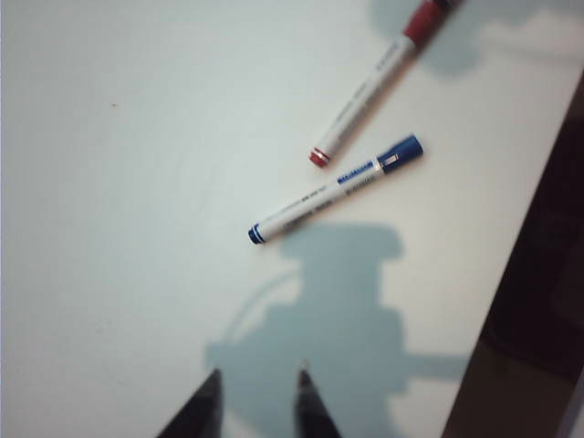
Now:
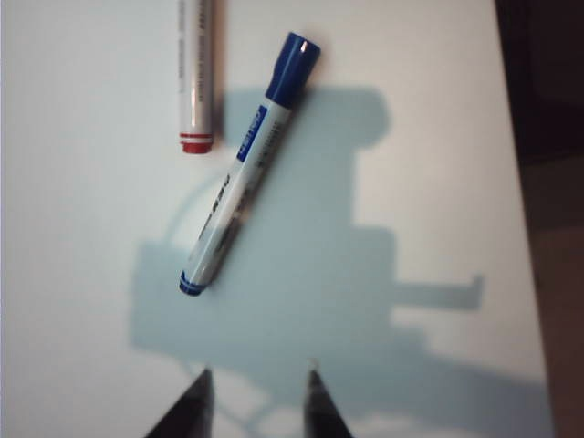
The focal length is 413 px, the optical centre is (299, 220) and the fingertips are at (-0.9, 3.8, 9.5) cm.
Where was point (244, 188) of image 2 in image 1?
[328, 199]
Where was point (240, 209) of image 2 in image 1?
[318, 209]
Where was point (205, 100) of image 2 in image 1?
[341, 140]
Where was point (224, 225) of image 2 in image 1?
[302, 212]
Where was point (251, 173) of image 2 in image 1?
[338, 193]
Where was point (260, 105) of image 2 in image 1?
[370, 160]
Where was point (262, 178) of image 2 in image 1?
[342, 199]
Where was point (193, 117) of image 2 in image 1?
[328, 144]
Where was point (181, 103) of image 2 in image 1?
[326, 133]
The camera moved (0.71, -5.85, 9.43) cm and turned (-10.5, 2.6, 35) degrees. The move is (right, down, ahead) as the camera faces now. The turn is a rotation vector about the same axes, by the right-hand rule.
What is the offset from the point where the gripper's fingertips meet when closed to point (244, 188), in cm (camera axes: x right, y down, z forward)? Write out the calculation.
Match in image 1: (328, 199)
Lens distortion: small
Corrected for the turn = (328, 199) rotated by (10.5, -2.6, -35) degrees = (270, 119)
Parallax in y = 119 − 188 = -69 px
Pixels from centre = 119 − 220 = -101 px
Depth = (focal length × move down − pixels from centre × move ahead) / parallax = (413 × (-5.85) − (-101) × 9.43) / (-69) = (-2416.05 − (-952.43)) / (-69) = -1463.62 / (-69) = 21.2 cm
Right of the camera = (x − centre x) × depth / focal length = (244 − 299) × 21.2 / 413 = -2.8 cm
Down from the camera = (y − centre y) × depth / focal length = (188 − 220) × 21.2 / 413 = -1.6 cm
From the fingertips = (right, down, depth) − fingertips = (-2.8, -1.6, 21.2) − (-0.9, 3.8, 9.5) = (-1.9, -5.4, 11.7) cm
Between the fingers? no
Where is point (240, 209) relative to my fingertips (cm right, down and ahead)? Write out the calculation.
Match in image 1: (318, 209)
Lens distortion: small
Corrected for the turn = (318, 209) rotated by (10.5, -2.6, -35) degrees = (268, 133)
Parallax in y = 133 − 209 = -76 px
Pixels from centre = 133 − 220 = -87 px
Depth = (focal length × move down − pixels from centre × move ahead) / parallax = (413 × (-5.85) − (-87) × 9.43) / (-76) = (-2416.05 − (-820.41)) / (-76) = -1595.64 / (-76) = 21.0 cm
Right of the camera = (x − centre x) × depth / focal length = (240 − 299) × 21.0 / 413 = -3.0 cm
Down from the camera = (y − centre y) × depth / focal length = (209 − 220) × 21.0 / 413 = -0.6 cm
From the fingertips = (right, down, depth) − fingertips = (-3.0, -0.6, 21.0) − (-0.9, 3.8, 9.5) = (-2.1, -4.4, 11.5) cm
Between the fingers? no
